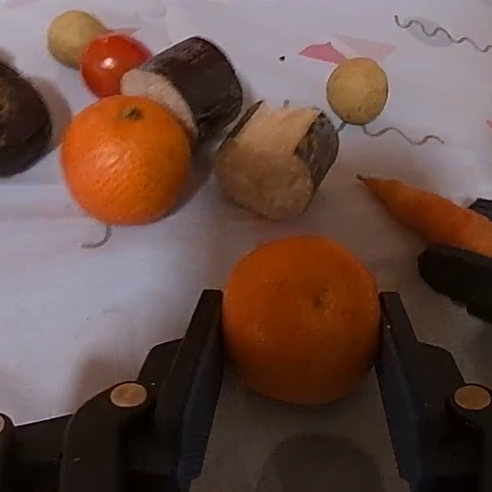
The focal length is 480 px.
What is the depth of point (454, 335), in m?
0.136
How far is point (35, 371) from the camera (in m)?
0.102
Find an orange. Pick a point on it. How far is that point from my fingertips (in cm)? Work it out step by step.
Where the fingertips would meet: at (296, 303), depth: about 13.1 cm
Orange: at (299, 297), depth: about 10.3 cm
Forward = object depth - fingertip depth = 10.3 - 13.1 = -2.8 cm
Right of the fingertips: about 0.1 cm
Down from the fingertips: about -0.9 cm
Distance = sqrt(forward^2 + right^2 + down^2) = sqrt((-2.8)^2 + 0.1^2 + (-0.9)^2) = 2.9 cm
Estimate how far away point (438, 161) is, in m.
0.191
